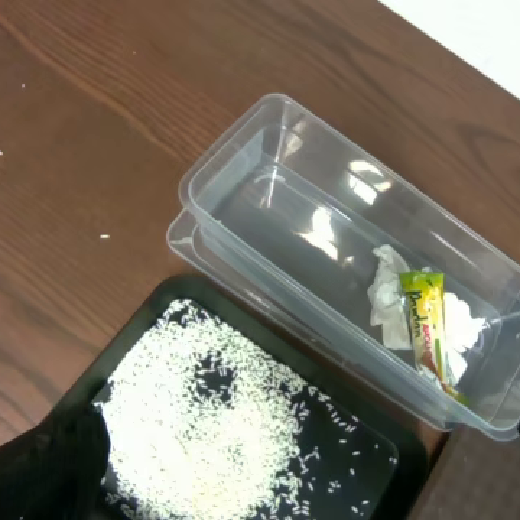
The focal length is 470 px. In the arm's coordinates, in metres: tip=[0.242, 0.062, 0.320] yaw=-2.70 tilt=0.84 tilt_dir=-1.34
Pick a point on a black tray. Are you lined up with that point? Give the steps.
Black tray: at (386, 483)
Going straight down, the gripper lands at: (217, 435)
Offset right in the picture ≈ 0.149 m
Offset up in the picture ≈ -0.038 m
Picture right, in the arm's axes = (cos(yaw), sin(yaw)) = (cos(-2.70), sin(-2.70)) = (-0.904, -0.427)
Picture up, in the arm's axes = (-sin(yaw), cos(yaw)) = (0.427, -0.904)
Move = offset right · picture right + offset up · picture up = 0.149 · (-0.904, -0.427) + (-0.038) · (0.427, -0.904) = (-0.151, -0.029) m
Goal = tip + move = (0.242, 0.062) + (-0.151, -0.029) = (0.091, 0.033) m
Distance to move = √((-0.151)² + (-0.029)²) = 0.154 m
Lined up (within 0.02 m)? 0.154 ≥ 0.02, so no
